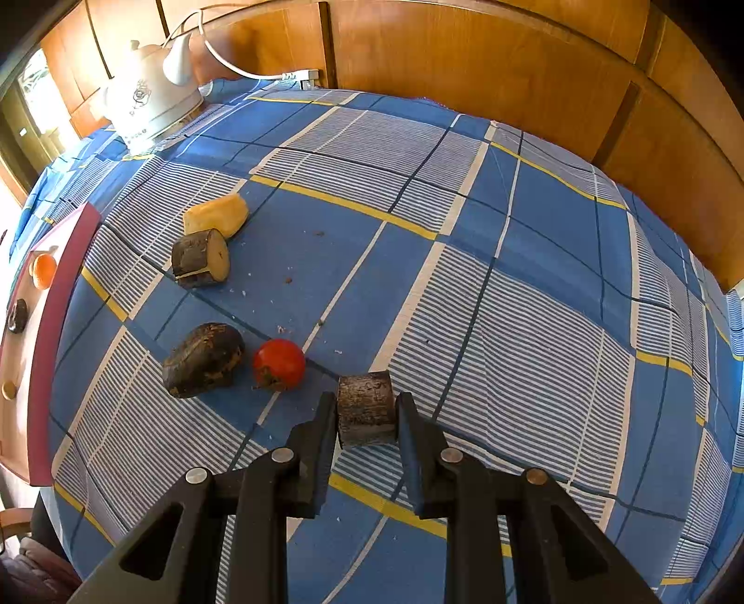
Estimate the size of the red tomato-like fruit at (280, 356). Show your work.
Actual size ~ 2.4 cm
Edges: (273, 389), (284, 339)
Apparent size = sqrt((284 - 273)**2 + (389 - 339)**2) = 51 px
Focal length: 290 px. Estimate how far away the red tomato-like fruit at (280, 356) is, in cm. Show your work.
Depth = focal length * actual size / apparent size = 290 * 2.4 / 51 = 13.6 cm
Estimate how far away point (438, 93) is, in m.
0.270
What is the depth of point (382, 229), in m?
0.182
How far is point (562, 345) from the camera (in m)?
0.147
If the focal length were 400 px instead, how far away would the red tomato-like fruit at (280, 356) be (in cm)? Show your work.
Depth = focal length * actual size / apparent size = 400 * 2.4 / 51 = 18.8 cm
